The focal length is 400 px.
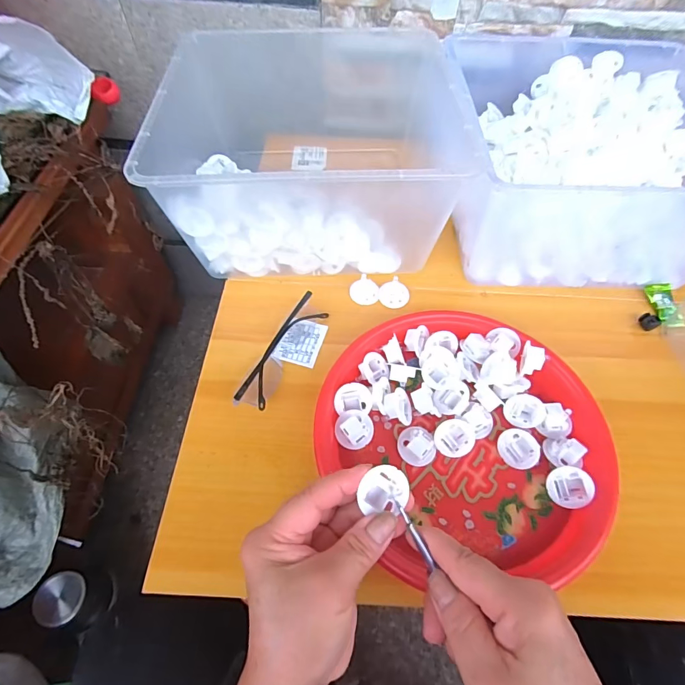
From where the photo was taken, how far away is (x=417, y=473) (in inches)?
13.21

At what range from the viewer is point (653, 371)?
0.395 metres

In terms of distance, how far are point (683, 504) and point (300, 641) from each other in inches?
12.64

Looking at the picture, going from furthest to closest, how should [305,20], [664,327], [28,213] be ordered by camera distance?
[305,20]
[28,213]
[664,327]

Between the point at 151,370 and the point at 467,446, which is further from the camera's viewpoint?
the point at 151,370

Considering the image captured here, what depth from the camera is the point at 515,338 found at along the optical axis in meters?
0.378

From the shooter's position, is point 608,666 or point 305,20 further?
point 305,20

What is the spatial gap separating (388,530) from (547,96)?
0.525m

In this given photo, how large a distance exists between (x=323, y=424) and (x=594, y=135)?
0.440 m

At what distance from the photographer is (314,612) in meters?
0.203

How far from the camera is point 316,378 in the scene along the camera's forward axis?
0.385 meters

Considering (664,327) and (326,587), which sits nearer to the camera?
(326,587)

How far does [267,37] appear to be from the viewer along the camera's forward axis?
55.1 cm

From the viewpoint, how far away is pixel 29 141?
49.0 cm

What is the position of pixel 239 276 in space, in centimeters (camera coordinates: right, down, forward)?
(-11.6, -7.5, 45.5)

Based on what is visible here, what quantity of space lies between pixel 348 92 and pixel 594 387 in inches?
20.76

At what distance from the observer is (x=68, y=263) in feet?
1.688

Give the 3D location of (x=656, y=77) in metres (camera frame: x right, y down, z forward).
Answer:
(0.373, -0.315, 0.478)

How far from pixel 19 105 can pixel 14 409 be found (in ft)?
1.212

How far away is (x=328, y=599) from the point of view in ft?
0.680

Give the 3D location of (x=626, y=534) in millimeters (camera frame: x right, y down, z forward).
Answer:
(225, 152, 319)

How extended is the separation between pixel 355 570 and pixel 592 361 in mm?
327

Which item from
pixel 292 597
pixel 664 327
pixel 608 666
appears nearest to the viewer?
pixel 292 597
